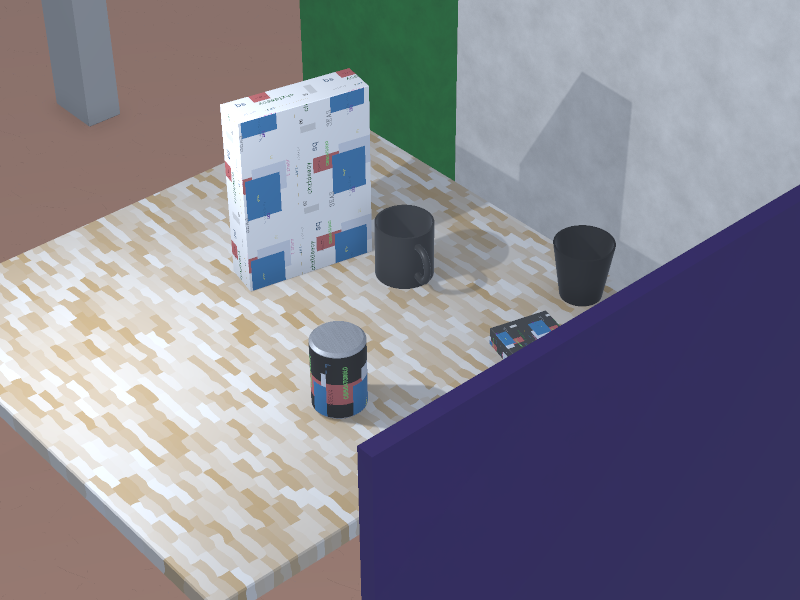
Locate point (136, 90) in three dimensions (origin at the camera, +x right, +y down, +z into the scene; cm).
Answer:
(-70.0, -55.6, 438.9)

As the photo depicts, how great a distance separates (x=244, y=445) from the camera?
82.86 inches

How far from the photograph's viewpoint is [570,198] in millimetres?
2833

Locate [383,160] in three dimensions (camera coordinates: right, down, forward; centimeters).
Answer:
(-2.6, -22.2, 263.3)

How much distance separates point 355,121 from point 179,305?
0.36 meters

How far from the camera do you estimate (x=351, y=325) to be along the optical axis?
2.12 m

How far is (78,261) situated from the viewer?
2.42 m

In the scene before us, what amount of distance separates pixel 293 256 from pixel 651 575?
73.5 cm

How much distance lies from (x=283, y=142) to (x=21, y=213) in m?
1.85

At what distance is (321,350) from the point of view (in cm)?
208.2

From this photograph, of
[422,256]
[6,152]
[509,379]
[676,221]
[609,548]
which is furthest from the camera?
[6,152]

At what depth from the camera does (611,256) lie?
2.29m

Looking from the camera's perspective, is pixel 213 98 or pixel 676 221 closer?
pixel 676 221

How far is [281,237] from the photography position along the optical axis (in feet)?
7.66

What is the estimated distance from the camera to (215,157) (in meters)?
4.13

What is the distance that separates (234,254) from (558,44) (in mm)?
687

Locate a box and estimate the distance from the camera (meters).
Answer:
[298,177], 2.291 meters

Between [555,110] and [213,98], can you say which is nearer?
[555,110]

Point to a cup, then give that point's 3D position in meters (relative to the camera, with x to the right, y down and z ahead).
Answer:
[582,263], at (0.251, -0.050, 2.269)
